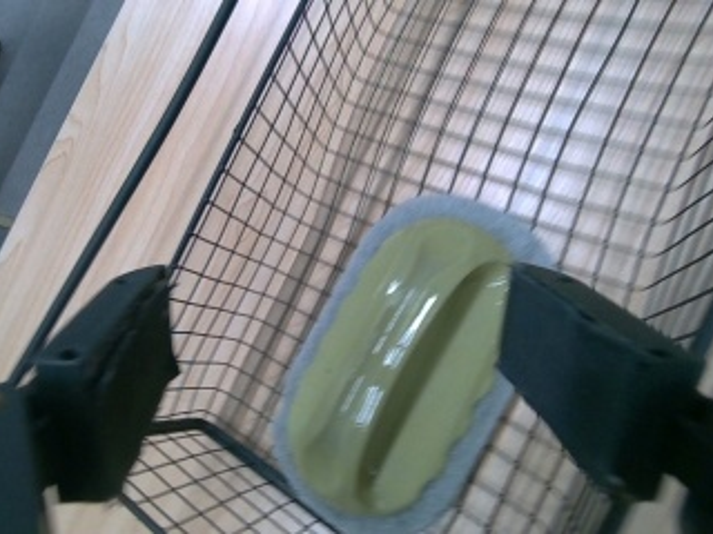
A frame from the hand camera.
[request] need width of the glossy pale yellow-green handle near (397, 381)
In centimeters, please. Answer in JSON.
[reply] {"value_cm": 5.8}
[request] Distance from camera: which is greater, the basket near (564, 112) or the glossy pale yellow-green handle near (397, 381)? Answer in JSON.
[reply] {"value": "basket"}
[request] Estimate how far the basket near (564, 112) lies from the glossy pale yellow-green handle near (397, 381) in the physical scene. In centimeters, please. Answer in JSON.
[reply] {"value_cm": 13.5}
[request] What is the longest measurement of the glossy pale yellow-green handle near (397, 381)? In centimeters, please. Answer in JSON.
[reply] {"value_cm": 11.5}
